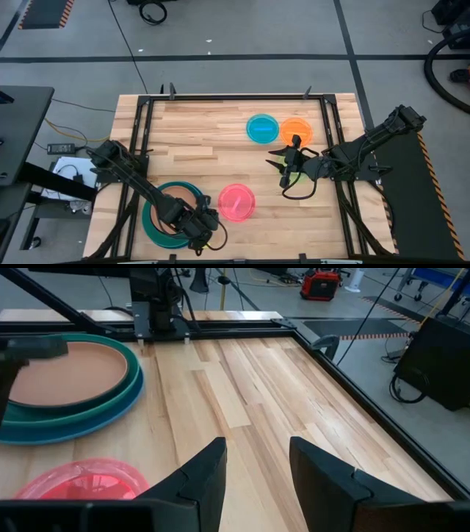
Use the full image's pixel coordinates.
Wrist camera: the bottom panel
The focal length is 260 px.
What depth would a depth sensor at the camera report for the tan-brown plate seen at (65, 373)? A rough figure will do.
approx. 17 inches

What depth would a depth sensor at the camera report for the spot at (222, 447)? A rough figure will do.
approx. 4 inches

What depth would a depth sensor at the camera report for the spot at (283, 289)? A rough figure will do.
approx. 150 inches

